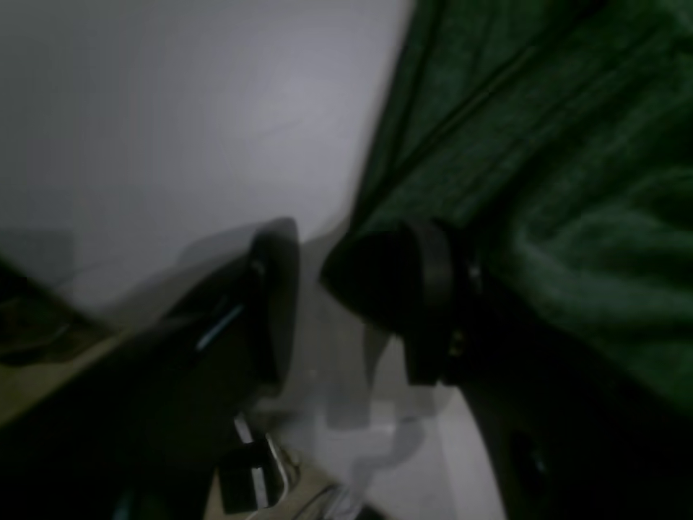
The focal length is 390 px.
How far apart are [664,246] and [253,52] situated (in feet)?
0.493

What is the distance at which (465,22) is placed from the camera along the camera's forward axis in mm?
132

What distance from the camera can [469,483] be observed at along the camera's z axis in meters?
0.124

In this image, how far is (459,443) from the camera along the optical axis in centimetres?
12.4

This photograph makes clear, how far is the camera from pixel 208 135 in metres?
0.118

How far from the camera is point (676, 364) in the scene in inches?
5.14

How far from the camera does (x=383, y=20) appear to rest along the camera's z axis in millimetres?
127

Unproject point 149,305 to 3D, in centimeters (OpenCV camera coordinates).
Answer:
(-5.6, 1.3, 11.3)

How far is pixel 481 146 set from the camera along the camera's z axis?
0.127 m

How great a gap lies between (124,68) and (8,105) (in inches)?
1.29

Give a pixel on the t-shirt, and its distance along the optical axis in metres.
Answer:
(609,181), 0.130 metres

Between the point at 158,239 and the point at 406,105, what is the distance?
0.087 metres

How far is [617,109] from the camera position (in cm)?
13.0

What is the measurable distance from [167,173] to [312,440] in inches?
3.54

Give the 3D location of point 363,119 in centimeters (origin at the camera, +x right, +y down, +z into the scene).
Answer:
(0.5, -4.4, 12.5)
